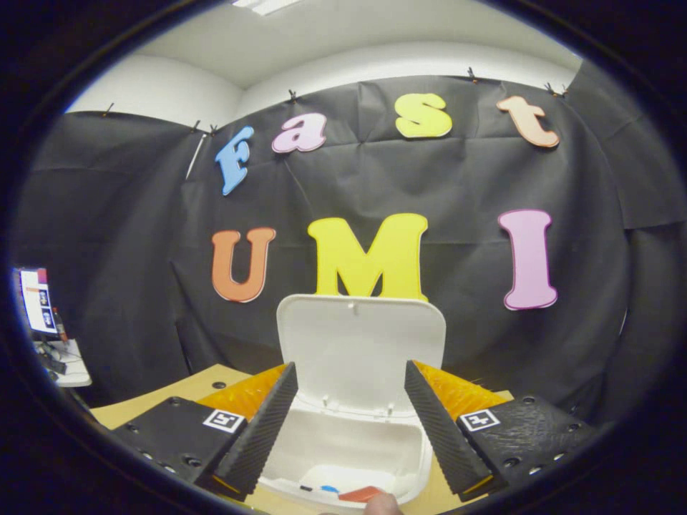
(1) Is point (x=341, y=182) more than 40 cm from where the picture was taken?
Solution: yes
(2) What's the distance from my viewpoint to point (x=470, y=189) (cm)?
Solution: 53.6 cm
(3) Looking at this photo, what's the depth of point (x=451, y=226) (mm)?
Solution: 548 mm
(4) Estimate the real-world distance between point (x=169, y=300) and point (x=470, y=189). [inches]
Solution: 51.0 in
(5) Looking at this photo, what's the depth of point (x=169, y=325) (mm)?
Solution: 810 mm
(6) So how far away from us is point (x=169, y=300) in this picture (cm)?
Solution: 84.0 cm
